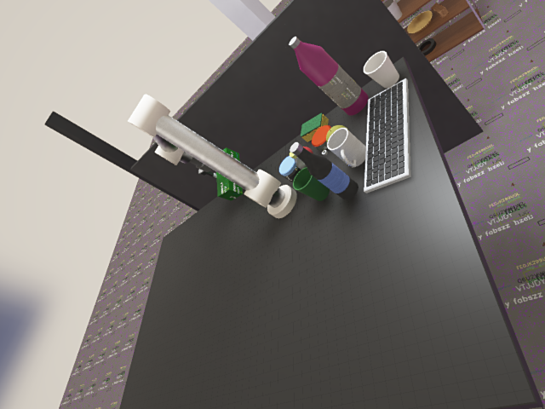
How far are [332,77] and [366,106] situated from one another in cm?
15.8

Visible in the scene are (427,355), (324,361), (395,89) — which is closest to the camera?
(427,355)

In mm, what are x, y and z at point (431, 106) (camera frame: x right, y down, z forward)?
(706, -439, 1735)

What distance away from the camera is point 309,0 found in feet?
4.596

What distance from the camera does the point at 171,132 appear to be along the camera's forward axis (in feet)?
3.699

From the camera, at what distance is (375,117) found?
1155 millimetres

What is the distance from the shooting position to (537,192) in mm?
1523

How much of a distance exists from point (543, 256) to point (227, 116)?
1378 mm

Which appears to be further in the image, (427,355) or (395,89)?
(395,89)

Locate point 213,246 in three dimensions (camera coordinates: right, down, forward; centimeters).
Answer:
(-24.1, 17.1, 155.1)

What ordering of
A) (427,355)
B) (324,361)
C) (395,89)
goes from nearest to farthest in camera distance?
(427,355) < (324,361) < (395,89)

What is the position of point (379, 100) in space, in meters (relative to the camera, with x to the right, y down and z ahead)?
(0.324, -0.315, 1.179)

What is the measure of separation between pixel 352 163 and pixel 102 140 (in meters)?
2.098

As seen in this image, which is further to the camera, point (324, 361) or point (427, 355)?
point (324, 361)

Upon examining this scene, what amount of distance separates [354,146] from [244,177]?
1.141 feet

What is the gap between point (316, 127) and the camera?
1331mm

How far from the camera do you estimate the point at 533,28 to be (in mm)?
1914

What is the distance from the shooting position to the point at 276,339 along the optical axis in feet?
3.395

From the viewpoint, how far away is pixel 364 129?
46.89 inches

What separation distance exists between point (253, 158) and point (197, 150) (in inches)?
33.53

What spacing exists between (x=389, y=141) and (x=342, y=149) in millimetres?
127

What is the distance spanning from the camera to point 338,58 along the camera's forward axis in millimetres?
1569
